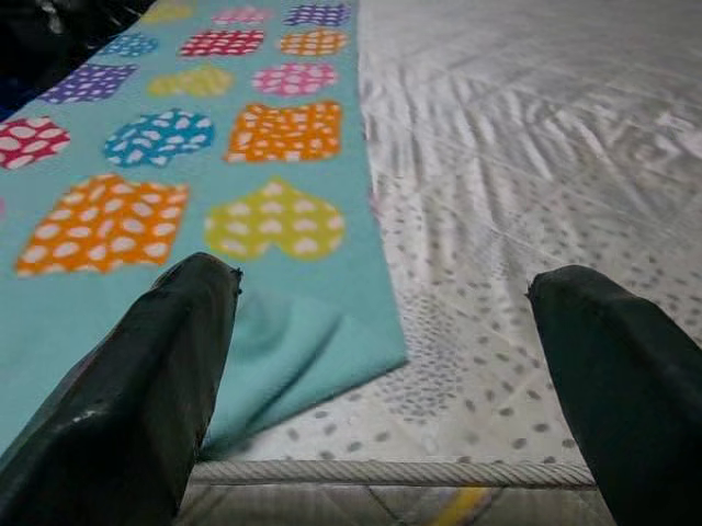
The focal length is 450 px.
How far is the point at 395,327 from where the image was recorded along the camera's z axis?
12.37 inches

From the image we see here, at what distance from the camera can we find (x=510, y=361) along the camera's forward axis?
0.296m

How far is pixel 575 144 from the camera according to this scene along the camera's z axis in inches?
19.76

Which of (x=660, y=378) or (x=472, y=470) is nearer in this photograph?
(x=660, y=378)

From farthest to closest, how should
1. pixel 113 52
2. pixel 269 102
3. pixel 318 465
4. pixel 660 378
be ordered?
pixel 113 52 → pixel 269 102 → pixel 318 465 → pixel 660 378

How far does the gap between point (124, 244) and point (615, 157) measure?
499 mm

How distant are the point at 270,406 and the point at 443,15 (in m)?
0.867

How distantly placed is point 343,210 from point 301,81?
1.044ft

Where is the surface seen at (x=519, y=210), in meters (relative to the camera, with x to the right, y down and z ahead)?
(0.155, -0.046, 0.413)

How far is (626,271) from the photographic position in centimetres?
35.4

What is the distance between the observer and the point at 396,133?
52.8cm

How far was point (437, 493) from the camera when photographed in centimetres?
24.1

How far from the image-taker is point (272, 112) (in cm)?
56.5

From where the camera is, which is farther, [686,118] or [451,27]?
[451,27]

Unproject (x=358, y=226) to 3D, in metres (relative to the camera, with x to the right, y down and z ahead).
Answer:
(0.005, -0.030, 0.395)

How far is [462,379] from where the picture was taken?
0.940 ft

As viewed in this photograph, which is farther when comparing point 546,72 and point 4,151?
point 546,72

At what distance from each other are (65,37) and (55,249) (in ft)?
2.976

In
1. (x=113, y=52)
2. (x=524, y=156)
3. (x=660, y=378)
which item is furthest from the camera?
(x=113, y=52)

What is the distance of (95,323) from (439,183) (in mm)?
326

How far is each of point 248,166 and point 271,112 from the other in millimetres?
129

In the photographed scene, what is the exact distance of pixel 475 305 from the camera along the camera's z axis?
1.092 ft

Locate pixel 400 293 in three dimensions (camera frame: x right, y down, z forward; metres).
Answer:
(0.037, 0.026, 0.342)
